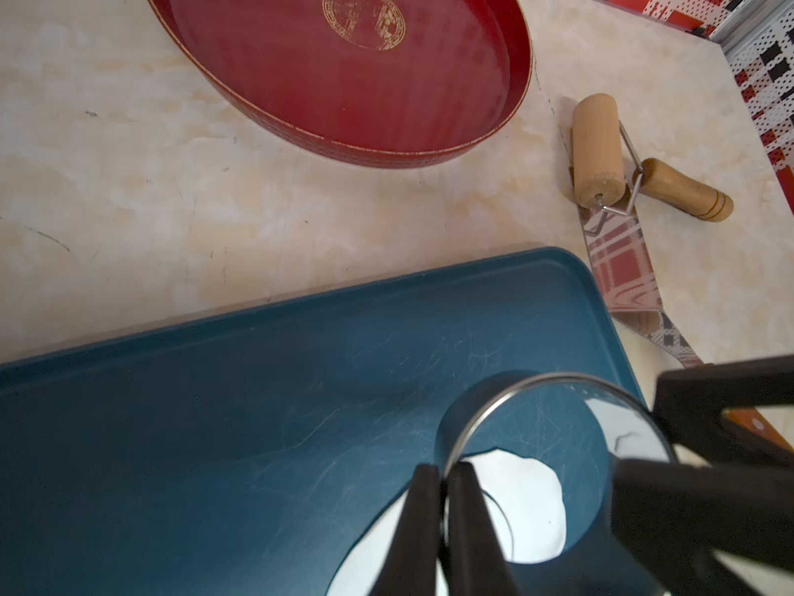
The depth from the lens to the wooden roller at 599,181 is 28.1 cm.
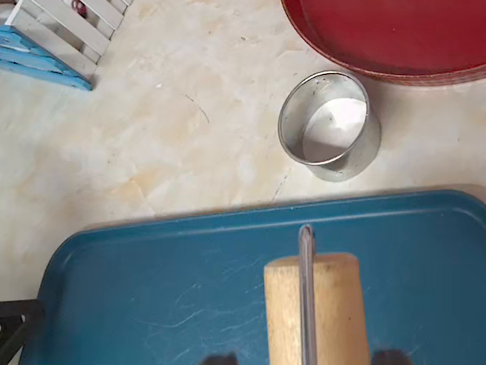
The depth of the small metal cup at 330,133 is 38.9 cm.
